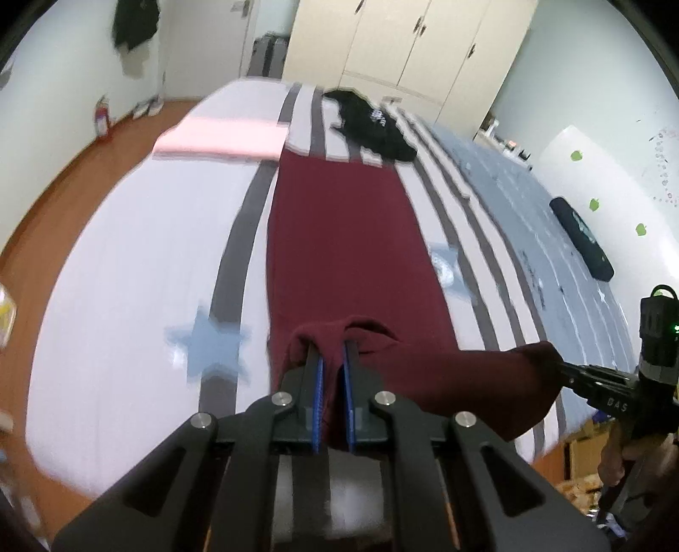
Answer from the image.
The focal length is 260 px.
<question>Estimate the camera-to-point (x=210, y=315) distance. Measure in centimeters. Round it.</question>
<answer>Approximately 30 centimetres.</answer>
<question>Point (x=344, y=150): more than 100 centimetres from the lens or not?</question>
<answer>No.</answer>
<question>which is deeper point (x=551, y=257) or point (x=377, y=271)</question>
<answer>Point (x=551, y=257).</answer>
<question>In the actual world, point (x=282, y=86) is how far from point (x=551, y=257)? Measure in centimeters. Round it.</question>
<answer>Approximately 127 centimetres.</answer>
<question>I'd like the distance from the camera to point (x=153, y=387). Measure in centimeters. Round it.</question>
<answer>Approximately 23 centimetres.</answer>
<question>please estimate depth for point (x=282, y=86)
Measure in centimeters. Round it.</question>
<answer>Approximately 92 centimetres.</answer>
